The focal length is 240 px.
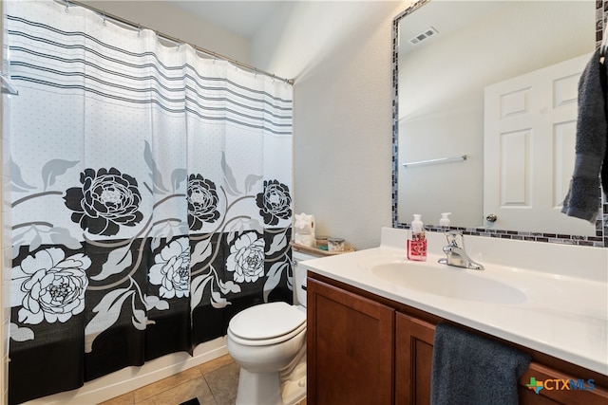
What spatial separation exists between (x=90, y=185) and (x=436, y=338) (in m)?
1.56

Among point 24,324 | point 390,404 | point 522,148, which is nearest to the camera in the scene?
point 390,404

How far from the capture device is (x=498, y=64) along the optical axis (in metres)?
0.92

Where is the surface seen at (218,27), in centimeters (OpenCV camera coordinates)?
(-74, -152, 211)

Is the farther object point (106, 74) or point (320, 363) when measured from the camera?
point (106, 74)

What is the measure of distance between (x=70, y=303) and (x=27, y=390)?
0.39m

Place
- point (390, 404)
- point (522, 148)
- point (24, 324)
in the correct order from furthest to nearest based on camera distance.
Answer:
1. point (24, 324)
2. point (522, 148)
3. point (390, 404)

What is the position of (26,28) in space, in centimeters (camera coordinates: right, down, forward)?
(-122, -76, 106)

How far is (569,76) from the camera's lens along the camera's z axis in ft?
2.54

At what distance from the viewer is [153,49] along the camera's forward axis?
1.35 m

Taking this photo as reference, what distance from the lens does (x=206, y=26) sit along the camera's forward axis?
205 centimetres

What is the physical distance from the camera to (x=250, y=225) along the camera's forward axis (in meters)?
1.69

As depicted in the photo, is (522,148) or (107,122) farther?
(107,122)

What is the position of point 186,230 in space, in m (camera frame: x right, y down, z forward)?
(-0.71, 0.17, 1.47)

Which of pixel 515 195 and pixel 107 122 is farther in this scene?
pixel 107 122

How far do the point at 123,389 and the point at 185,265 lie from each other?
0.73 m

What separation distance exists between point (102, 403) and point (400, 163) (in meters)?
2.00

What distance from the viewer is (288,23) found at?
1881 mm

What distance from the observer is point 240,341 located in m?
1.10

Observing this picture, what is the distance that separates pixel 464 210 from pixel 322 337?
76 centimetres

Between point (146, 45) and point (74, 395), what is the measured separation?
6.17ft

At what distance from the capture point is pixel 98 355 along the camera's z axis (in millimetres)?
1256

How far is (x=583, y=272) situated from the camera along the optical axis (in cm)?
73
